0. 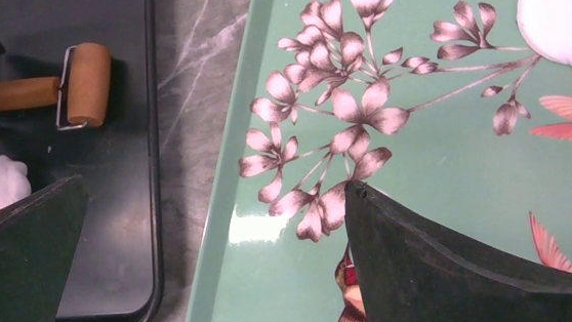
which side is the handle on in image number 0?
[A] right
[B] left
B
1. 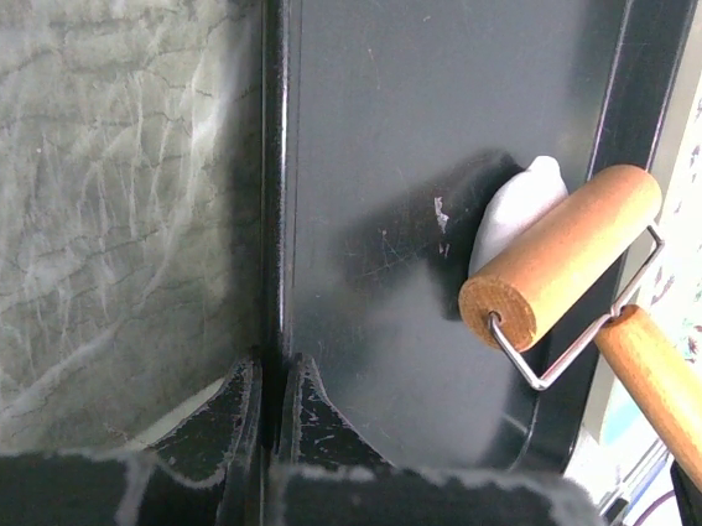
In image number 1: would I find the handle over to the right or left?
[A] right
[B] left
A
